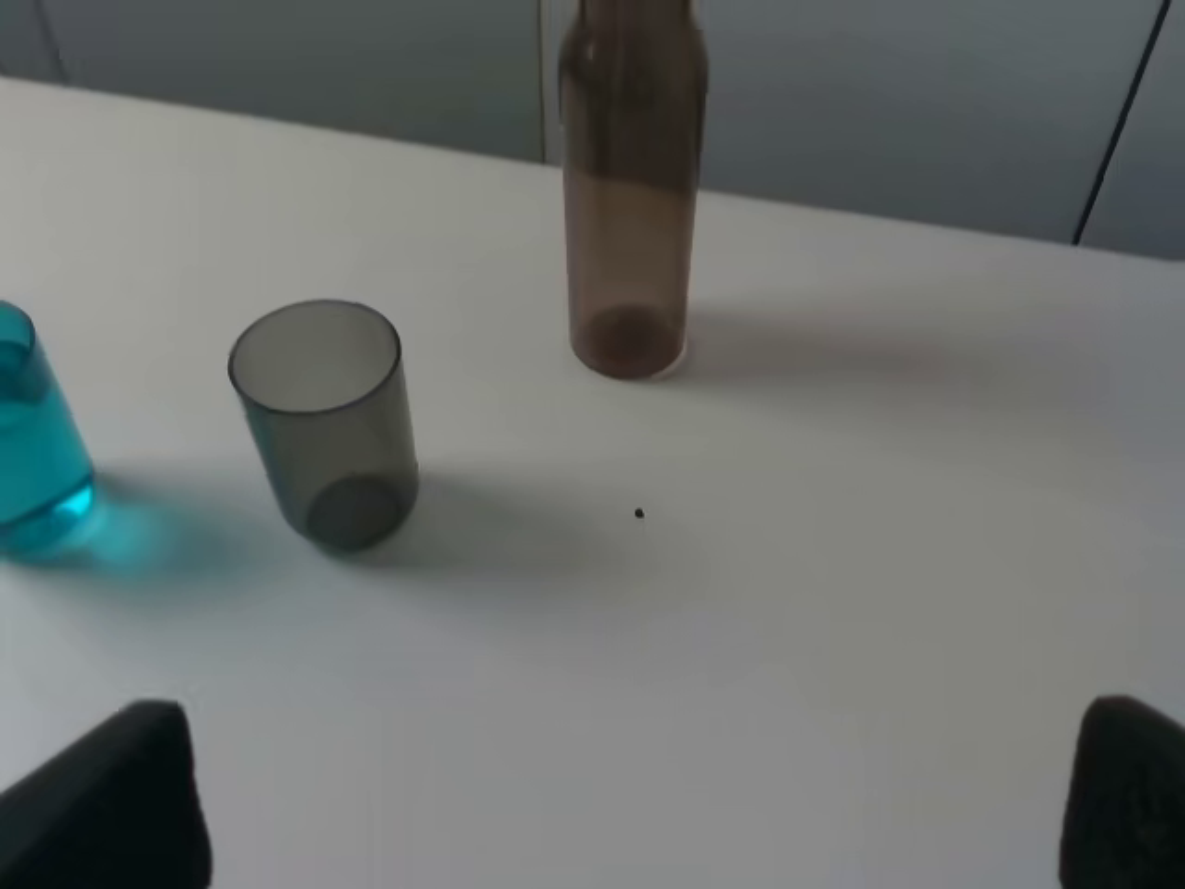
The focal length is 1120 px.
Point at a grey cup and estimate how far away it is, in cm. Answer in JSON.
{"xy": [328, 423], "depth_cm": 39.6}
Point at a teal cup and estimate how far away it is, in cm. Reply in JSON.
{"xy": [32, 447], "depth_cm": 42.3}
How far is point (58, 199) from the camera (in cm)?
61.6
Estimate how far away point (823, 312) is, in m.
0.563
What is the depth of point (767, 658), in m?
0.416
